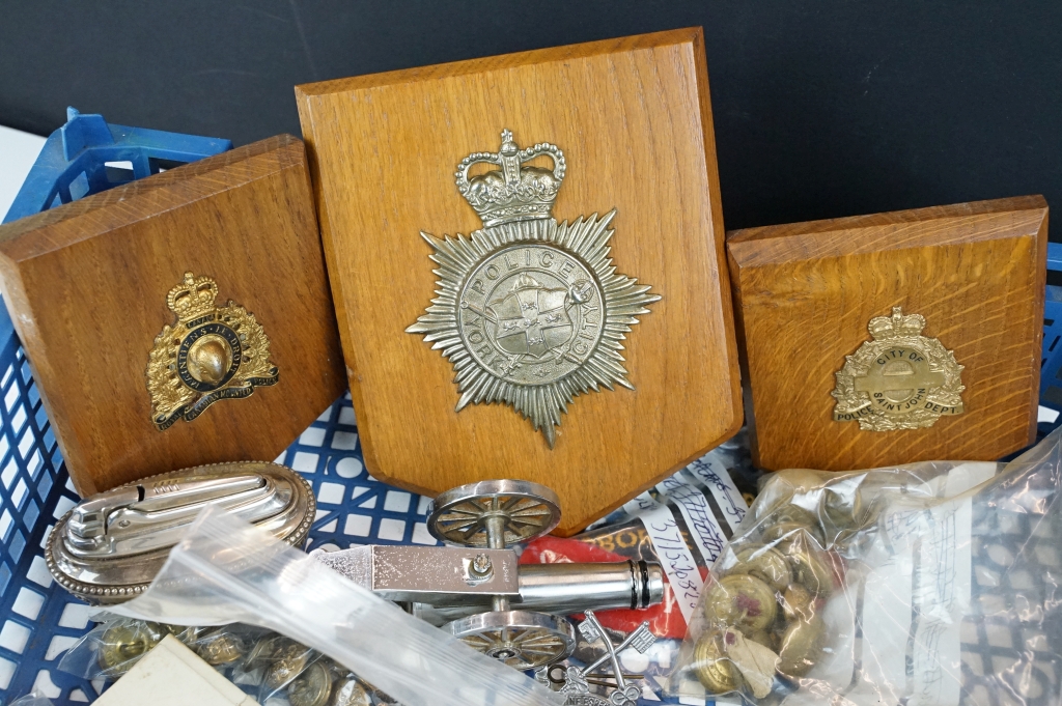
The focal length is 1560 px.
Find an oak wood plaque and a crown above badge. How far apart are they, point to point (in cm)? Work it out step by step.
Oak wood plaque: pixel (530, 267), depth ≈ 55.8 cm
Crown above badge: pixel (512, 182), depth ≈ 55.0 cm
Difference in the image plane ≈ 3.0 cm
Depth difference = 55.8 − 55.0 = 0.8 cm
Straight-line distance = √(difference in the image plane² + depth difference²) = √(3.0² + 0.8²) = 3.1 cm
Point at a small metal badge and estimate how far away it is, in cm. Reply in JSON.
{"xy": [530, 292], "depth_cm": 55.9}
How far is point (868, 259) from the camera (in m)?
0.554
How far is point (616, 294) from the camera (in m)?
0.561
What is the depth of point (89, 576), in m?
0.519
